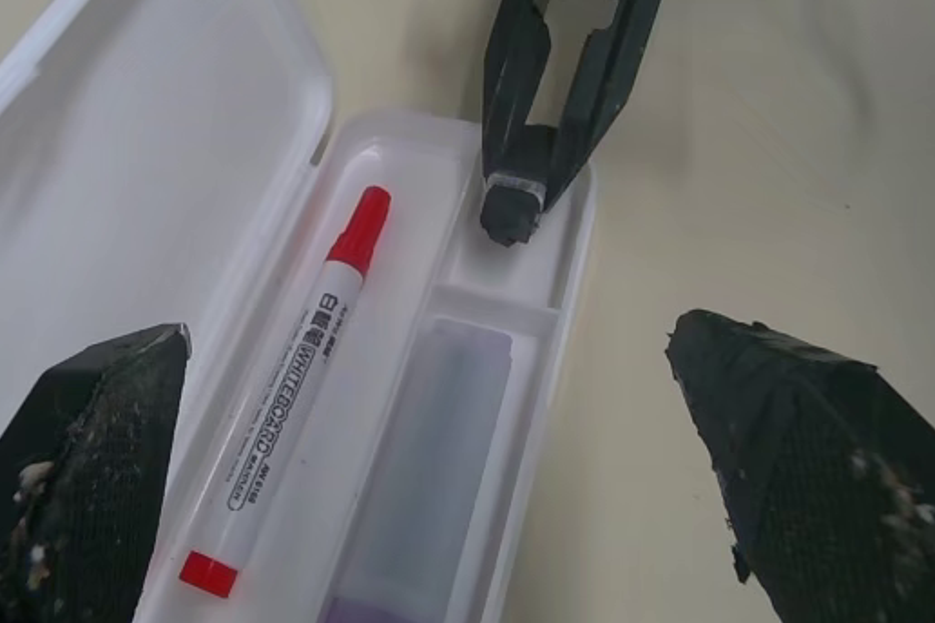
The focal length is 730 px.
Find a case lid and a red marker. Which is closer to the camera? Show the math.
Case lid: at (106, 196), depth ~ 16.7 cm
Red marker: at (241, 495), depth ~ 20.5 cm
Compare the depths: 16.7 < 20.5
Answer: case lid
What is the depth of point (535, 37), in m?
0.216
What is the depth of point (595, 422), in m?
0.206
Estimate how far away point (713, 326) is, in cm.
9.4
